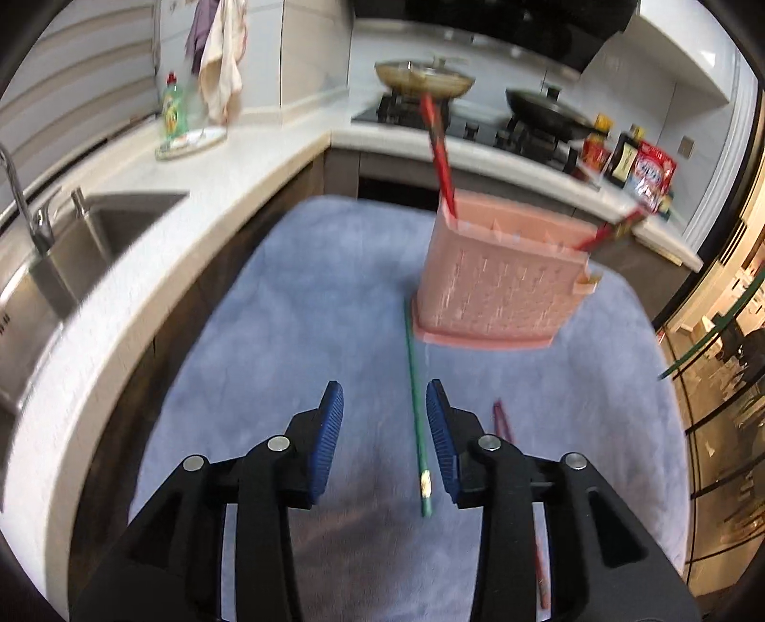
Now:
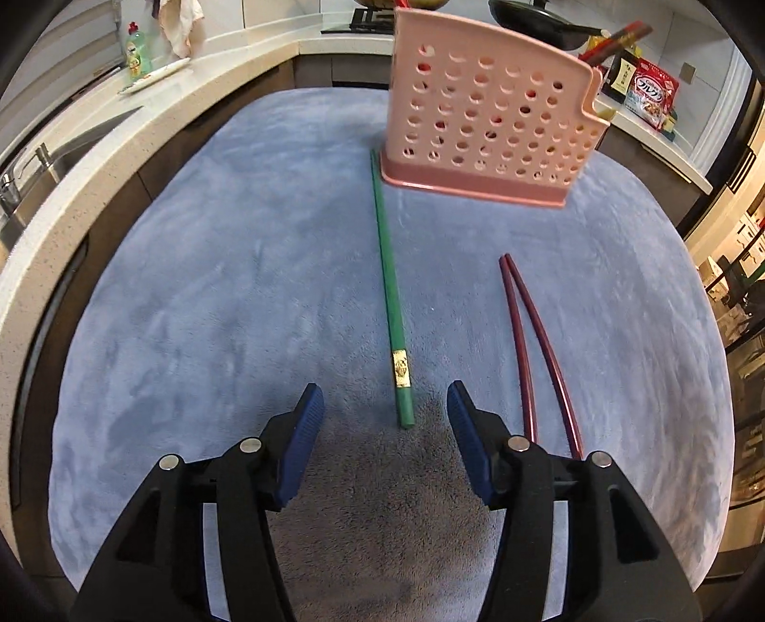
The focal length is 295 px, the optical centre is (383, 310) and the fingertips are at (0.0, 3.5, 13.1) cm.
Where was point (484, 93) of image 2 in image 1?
[500, 282]
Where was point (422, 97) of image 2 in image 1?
[453, 285]
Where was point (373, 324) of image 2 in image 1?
[408, 455]
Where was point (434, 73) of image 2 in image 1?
[465, 270]
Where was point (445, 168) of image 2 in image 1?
[463, 332]
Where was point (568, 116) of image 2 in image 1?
[563, 289]
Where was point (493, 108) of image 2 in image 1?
[505, 291]
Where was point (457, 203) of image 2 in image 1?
[467, 355]
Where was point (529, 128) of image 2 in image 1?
[530, 302]
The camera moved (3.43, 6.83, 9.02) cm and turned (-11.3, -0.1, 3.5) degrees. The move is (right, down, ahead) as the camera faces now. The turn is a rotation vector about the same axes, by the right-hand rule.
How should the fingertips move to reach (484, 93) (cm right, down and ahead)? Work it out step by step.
Same point in image 1: (500, 282)
Lens distortion: too large to triangulate
Depth: about 14.9 cm
Right of the camera: about 6.7 cm
Down from the camera: about -14.5 cm
Offset = (right, down, depth) - fingertips = (6.7, -14.5, 14.9) - (0.0, 3.5, 13.1) = (6.7, -18.0, 1.8) cm
Between the fingers? no
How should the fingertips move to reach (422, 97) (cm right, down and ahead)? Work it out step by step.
Same point in image 1: (453, 285)
Lens distortion: too large to triangulate
Depth: about 15.9 cm
Right of the camera: about 2.7 cm
Down from the camera: about -14.3 cm
Offset = (right, down, depth) - fingertips = (2.7, -14.3, 15.9) - (0.0, 3.5, 13.1) = (2.7, -17.8, 2.8) cm
Between the fingers? no
